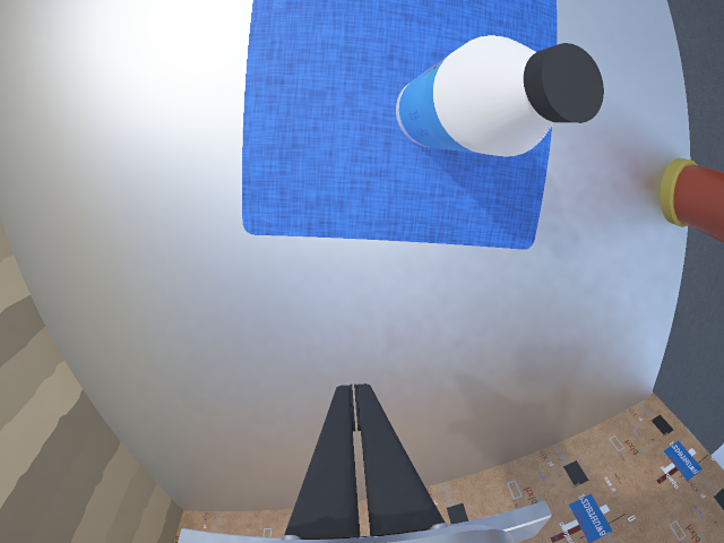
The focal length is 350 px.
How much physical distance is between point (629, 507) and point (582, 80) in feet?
1.800

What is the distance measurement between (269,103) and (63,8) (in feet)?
0.924

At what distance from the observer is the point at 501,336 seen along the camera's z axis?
366mm

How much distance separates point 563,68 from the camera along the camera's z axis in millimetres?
92

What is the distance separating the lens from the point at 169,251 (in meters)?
0.301

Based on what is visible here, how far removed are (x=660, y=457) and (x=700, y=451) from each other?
0.278 feet

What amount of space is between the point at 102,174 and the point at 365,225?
26.9cm

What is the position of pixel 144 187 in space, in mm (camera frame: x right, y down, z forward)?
(-205, -80, 276)

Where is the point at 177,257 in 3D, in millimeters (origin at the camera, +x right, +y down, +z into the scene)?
(-180, -14, 304)

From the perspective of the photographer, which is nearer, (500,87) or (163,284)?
(500,87)

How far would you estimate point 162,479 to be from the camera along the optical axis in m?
0.433

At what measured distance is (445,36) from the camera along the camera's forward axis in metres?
0.249

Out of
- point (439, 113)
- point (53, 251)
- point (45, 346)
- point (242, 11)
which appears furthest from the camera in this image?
point (45, 346)

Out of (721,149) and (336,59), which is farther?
(721,149)

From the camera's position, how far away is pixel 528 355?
0.381 meters

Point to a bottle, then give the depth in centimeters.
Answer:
(499,96), 12.3 centimeters

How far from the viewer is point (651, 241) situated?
34.0 cm

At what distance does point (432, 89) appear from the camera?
165mm
